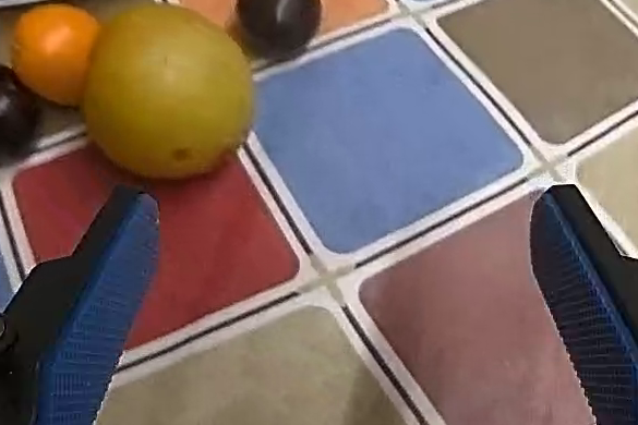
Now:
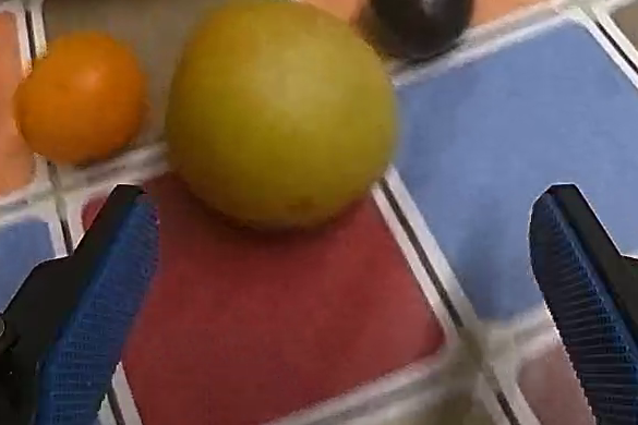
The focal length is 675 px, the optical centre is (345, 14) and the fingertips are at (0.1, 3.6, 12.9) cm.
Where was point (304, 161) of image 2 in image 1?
[182, 119]
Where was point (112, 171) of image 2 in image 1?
[40, 149]
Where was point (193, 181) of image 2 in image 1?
[101, 143]
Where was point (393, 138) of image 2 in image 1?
[253, 114]
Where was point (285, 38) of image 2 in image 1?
[172, 31]
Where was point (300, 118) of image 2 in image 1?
[178, 86]
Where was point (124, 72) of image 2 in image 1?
[44, 68]
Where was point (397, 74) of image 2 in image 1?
[258, 71]
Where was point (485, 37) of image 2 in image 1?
[330, 41]
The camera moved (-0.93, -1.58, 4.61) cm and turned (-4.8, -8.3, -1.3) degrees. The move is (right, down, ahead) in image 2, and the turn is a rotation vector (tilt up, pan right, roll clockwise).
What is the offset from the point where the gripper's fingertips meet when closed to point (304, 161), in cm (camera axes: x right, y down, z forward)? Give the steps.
In image 1: (182, 119)
Lens distortion: small
Without the rotation = (182, 119) rotated by (4.8, 8.3, 1.3) degrees = (282, 57)
Parallax in y = 57 − 161 = -104 px
Pixels from centre = 57 − 14 = 43 px
Depth = (focal length × move down − pixels from centre × move ahead) ÷ parallax = (675 × (-1.58) − 43 × 4.61) ÷ (-104) = (-1066.5 − 198.23) ÷ (-104) = -1264.73 ÷ (-104) = 12.2 cm
Right of the camera = (x − centre x) × depth ÷ focal length = (304 − 345) × 12.2 ÷ 675 = -0.7 cm
Down from the camera = (y − centre y) × depth ÷ focal length = (161 − 14) × 12.2 ÷ 675 = 2.7 cm
From the fingertips = (right, down, depth) − fingertips = (-0.7, 2.7, 12.2) − (0.1, 3.6, 12.9) = (-0.8, -0.9, -0.7) cm
Between the fingers? maybe
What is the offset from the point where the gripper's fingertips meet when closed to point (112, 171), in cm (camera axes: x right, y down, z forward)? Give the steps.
In image 1: (40, 149)
Lens distortion: significant, but it mostly cancels in the depth
Without the rotation = (40, 149) rotated by (4.8, 8.3, 1.3) degrees = (152, 80)
Parallax in y = 80 − 171 = -91 px
Pixels from centre = 80 − 14 = 66 px
Depth = (focal length × move down − pixels from centre × move ahead) ÷ parallax = (675 × (-1.58) − 66 × 4.61) ÷ (-91) = (-1066.5 − 304.26) ÷ (-91) = -1370.76 ÷ (-91) = 15.1 cm
Right of the camera ≈ -5.5 cm
Down from the camera ≈ 3.7 cm
From the fingertips = (right, down, depth) − fingertips = (-5.5, 3.7, 15.1) − (0.1, 3.6, 12.9) = (-5.6, 0.1, 2.2) cm
Between the fingers? no
